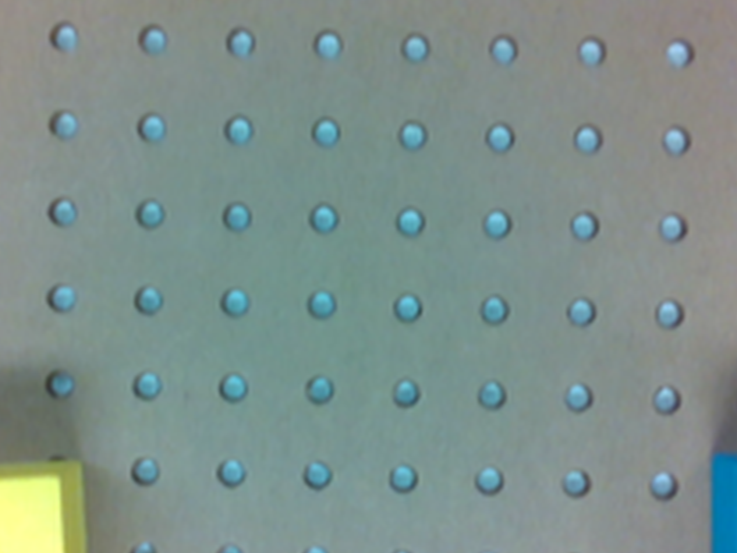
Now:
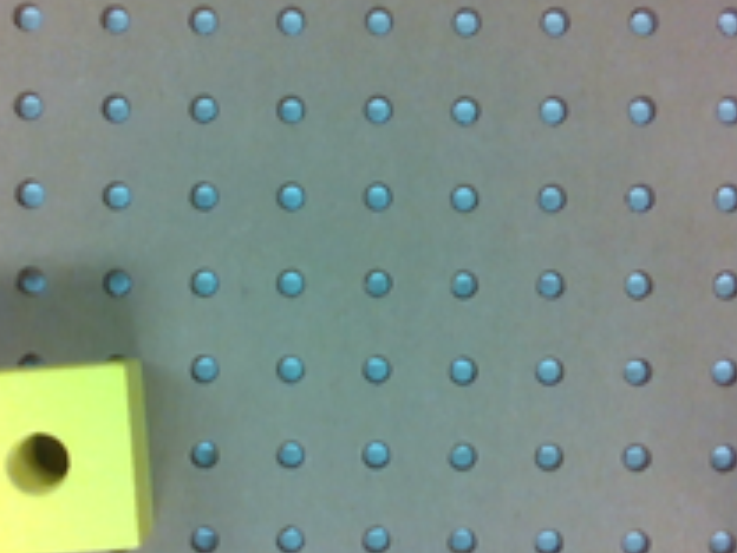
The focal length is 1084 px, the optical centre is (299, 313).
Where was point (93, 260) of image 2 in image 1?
[36, 361]
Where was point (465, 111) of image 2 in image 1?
[411, 222]
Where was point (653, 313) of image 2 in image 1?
[593, 426]
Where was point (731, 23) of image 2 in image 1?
[677, 140]
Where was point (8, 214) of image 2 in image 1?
out of view
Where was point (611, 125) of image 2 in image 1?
[554, 240]
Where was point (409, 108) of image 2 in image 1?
[354, 218]
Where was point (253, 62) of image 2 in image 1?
[200, 168]
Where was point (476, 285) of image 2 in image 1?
[418, 394]
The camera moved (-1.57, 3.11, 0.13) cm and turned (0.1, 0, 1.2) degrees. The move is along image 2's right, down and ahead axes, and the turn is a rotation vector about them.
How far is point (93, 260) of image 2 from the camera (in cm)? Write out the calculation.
Same point in image 1: (36, 361)
Lens distortion: small
Corrected for the turn = (36, 361) rotated by (-0.1, 0, -1.2) degrees = (37, 368)
Disparity in y = 368 - 260 = 108 px
Pixels from centre = 368 - 313 = 55 px
Depth = (focal length × move down - pixels from centre × move ahead) / disparity = (1084 × 3.11 - 55 × 0.13) / 108 = (3371.24 - 7.15) / 108 = 3364.09 / 108 = 31.1 cm
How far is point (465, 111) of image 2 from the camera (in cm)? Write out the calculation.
Same point in image 1: (411, 222)
Lens distortion: small
Corrected for the turn = (411, 222) rotated by (-0.1, 0, -1.2) degrees = (409, 222)
Disparity in y = 222 - 111 = 111 px
Pixels from centre = 222 - 313 = -91 px
Depth = (focal length × move down - pixels from centre × move ahead) / disparity = (1084 × 3.11 - (-91) × 0.13) / 111 = (3371.24 - (-11.83)) / 111 = 3383.07 / 111 = 30.5 cm
